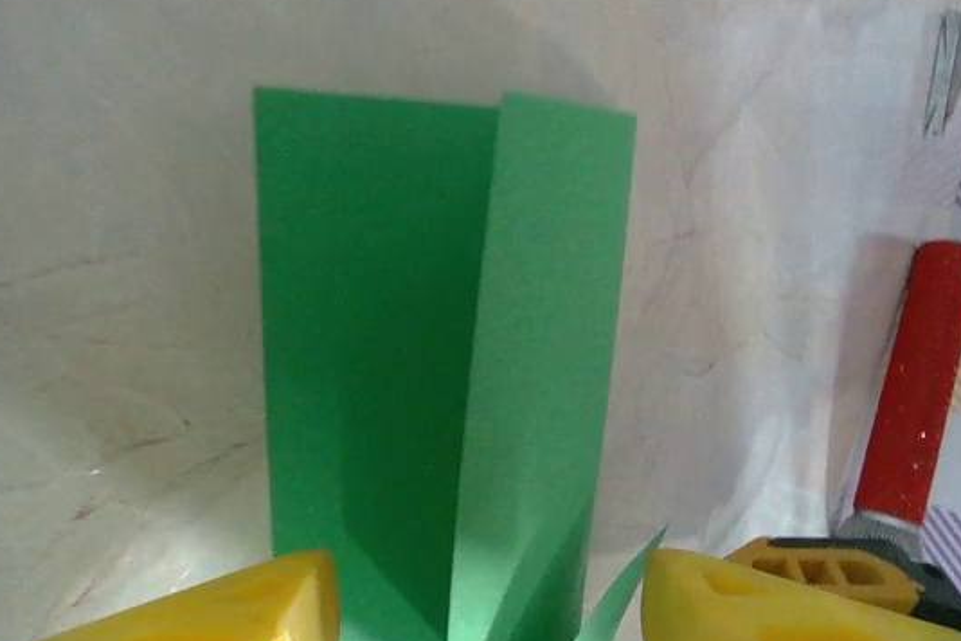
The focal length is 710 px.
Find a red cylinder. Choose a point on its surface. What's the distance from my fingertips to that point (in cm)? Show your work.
Where the fingertips would meet: pixel (488, 588), depth ≈ 9.3 cm
Red cylinder: pixel (916, 373), depth ≈ 44.5 cm
Ahead = object depth - fingertip depth = 44.5 - 9.3 = 35.2 cm
Right of the fingertips ≈ 27.5 cm
Down from the fingertips ≈ -0.2 cm
Distance = √(ahead² + right² + down²) = √(35.2² + 27.5² + (-0.2)²) = 44.7 cm
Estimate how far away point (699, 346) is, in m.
0.23
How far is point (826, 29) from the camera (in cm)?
26.7
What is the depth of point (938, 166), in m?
0.49
